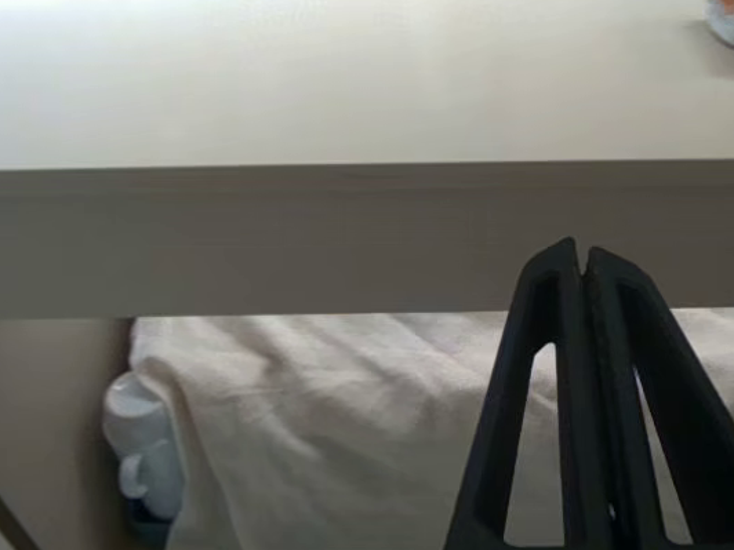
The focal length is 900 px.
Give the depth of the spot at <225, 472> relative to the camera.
77.6 cm.
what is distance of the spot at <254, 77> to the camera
That's 48.3 cm.
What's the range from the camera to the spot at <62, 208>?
That's 45.5 cm.
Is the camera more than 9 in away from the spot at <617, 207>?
Yes.
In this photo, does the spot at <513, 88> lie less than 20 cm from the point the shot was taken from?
No.
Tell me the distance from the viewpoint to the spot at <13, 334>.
It's roughly 67.9 cm from the lens.
